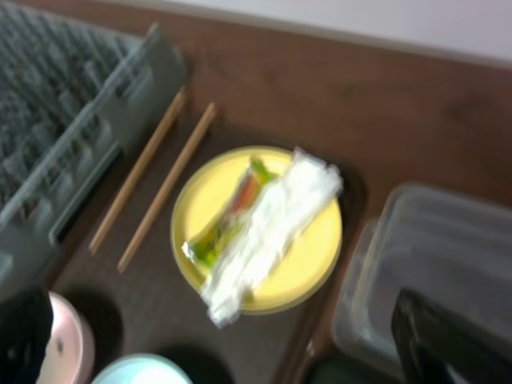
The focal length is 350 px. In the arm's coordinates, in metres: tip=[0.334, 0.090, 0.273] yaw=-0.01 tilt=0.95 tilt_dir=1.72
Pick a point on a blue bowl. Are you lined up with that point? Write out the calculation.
Blue bowl: pixel (143, 368)
Where the gripper would land if lowered vertically: (280, 362)
Error right in the image ~ -0.126 m
Error up in the image ~ -0.007 m
Image right, in the arm's axes = (cos(yaw), sin(yaw)) = (cos(-0.01), sin(-0.01)) = (1.000, -0.010)
Image up, in the arm's axes = (-sin(yaw), cos(yaw)) = (0.010, 1.000)
Move = error right * image right + error up * image up = -0.126 * (1.000, -0.010) + (-0.007) * (0.010, 1.000) = (-0.126, -0.006) m
Target = tip + move = (0.334, 0.090) + (-0.126, -0.006) = (0.208, 0.084) m
Length of the move = sqrt((-0.126)**2 + (-0.006)**2) = 0.126 m
Lined up (within 0.02 m)? 0.126 >= 0.02, so no
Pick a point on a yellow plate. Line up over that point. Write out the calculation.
Yellow plate: pixel (302, 271)
Where the gripper would land if lowered vertically: (280, 362)
Error right in the image ~ 0.029 m
Error up in the image ~ 0.084 m
Image right, in the arm's axes = (cos(yaw), sin(yaw)) = (cos(-0.01), sin(-0.01)) = (1.000, -0.010)
Image up, in the arm's axes = (-sin(yaw), cos(yaw)) = (0.010, 1.000)
Move = error right * image right + error up * image up = 0.029 * (1.000, -0.010) + 0.084 * (0.010, 1.000) = (0.030, 0.084) m
Target = tip + move = (0.334, 0.090) + (0.030, 0.084) = (0.364, 0.174) m
Length of the move = sqrt(0.030**2 + 0.084**2) = 0.089 m
Lined up before moving (within 0.02 m)? 0.089 >= 0.02, so no
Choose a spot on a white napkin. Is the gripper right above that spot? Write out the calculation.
White napkin: pixel (298, 195)
Where the gripper would land if lowered vertically: (280, 362)
Error right in the image ~ 0.032 m
Error up in the image ~ 0.158 m
Image right, in the arm's axes = (cos(yaw), sin(yaw)) = (cos(-0.01), sin(-0.01)) = (1.000, -0.010)
Image up, in the arm's axes = (-sin(yaw), cos(yaw)) = (0.010, 1.000)
Move = error right * image right + error up * image up = 0.032 * (1.000, -0.010) + 0.158 * (0.010, 1.000) = (0.034, 0.158) m
Target = tip + move = (0.334, 0.090) + (0.034, 0.158) = (0.368, 0.248) m
Length of the move = sqrt(0.034**2 + 0.158**2) = 0.162 m
Lined up (within 0.02 m)? 0.162 >= 0.02, so no
